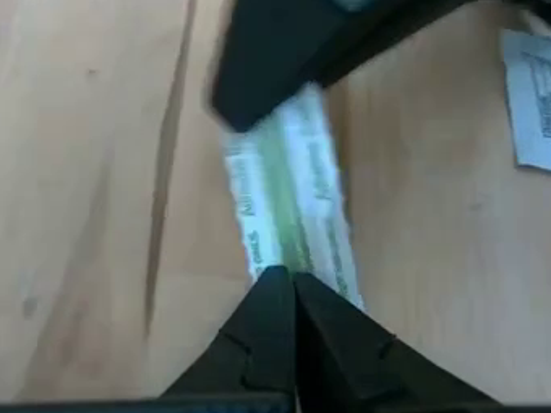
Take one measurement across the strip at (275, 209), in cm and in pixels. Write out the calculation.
True span ≈ 2.4 cm
Endpoints: (237, 217), (343, 196)
Apparent span = √((343 − 237)² + (217 − 196)²) = 108 px
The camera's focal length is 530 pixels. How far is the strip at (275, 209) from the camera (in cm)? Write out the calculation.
Depth = focal length × true span / apparent span = 530 × 2.4 / 108 = 11.8 cm
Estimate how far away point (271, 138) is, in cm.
11.3
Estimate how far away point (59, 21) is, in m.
0.132
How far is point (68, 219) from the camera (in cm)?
11.0
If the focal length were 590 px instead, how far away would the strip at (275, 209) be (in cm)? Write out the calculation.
Depth = focal length × true span / apparent span = 590 × 2.4 / 108 = 13.1 cm
